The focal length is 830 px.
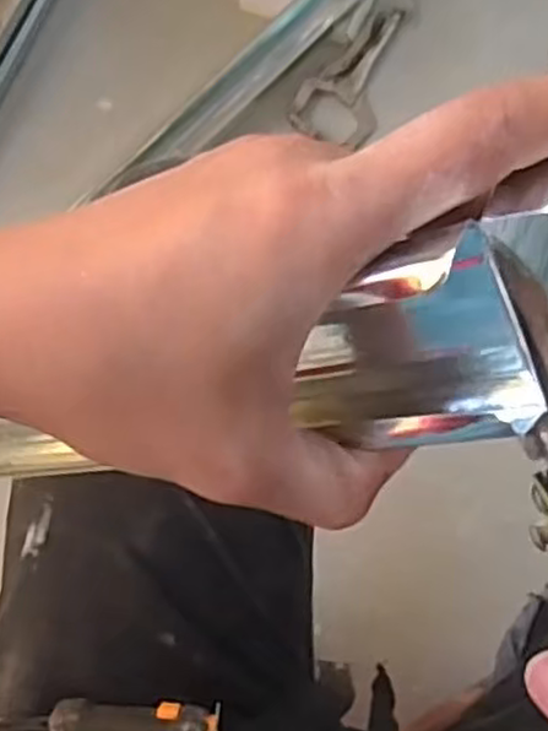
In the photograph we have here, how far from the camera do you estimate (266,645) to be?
0.428 m

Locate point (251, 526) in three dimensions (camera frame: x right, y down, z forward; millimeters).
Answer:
(-11, 81, 425)

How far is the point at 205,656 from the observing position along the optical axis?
412 millimetres

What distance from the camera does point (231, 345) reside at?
0.183 m

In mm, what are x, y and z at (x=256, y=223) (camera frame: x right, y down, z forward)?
(-4, -31, 178)

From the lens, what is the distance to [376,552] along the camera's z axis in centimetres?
73.7

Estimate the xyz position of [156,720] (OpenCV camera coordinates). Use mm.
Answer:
(-55, 165, 393)

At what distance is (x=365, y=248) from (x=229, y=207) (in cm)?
3.1

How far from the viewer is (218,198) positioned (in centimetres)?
18.5

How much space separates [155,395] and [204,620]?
0.255 meters

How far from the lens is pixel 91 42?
0.833 metres

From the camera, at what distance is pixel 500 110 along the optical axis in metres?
0.172

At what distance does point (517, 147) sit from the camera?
0.568ft

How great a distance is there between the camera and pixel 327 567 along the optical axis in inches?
28.97
